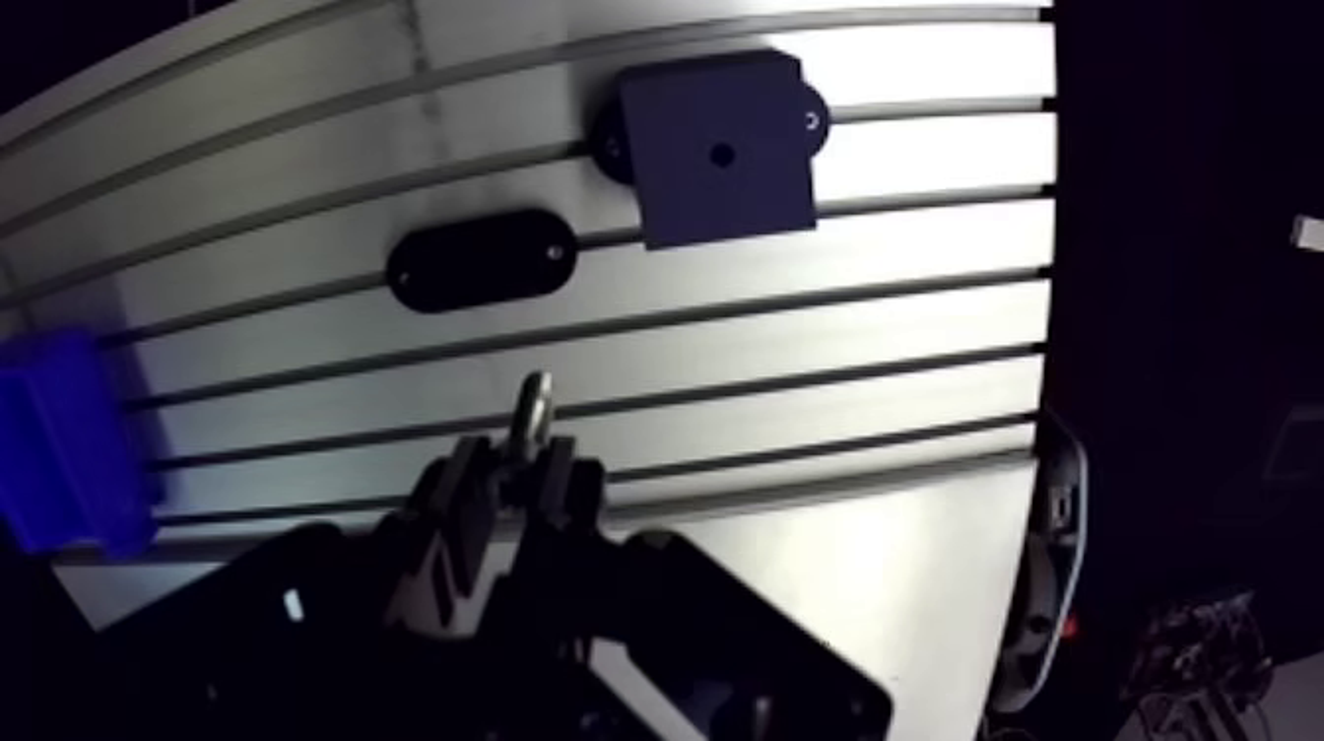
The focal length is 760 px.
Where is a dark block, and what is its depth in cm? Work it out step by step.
Pixel: (714, 109)
Opposite edges: (633, 159), (805, 136)
Size in pixels = sqrt((805 - 633)**2 + (159 - 136)**2) = 174 px
Actual size ~ 7.2 cm
Depth = focal length * actual size / size in pixels = 760 * 7.2 / 174 = 31.4 cm
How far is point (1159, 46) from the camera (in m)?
1.150
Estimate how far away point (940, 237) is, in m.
0.389
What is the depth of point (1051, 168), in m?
0.368
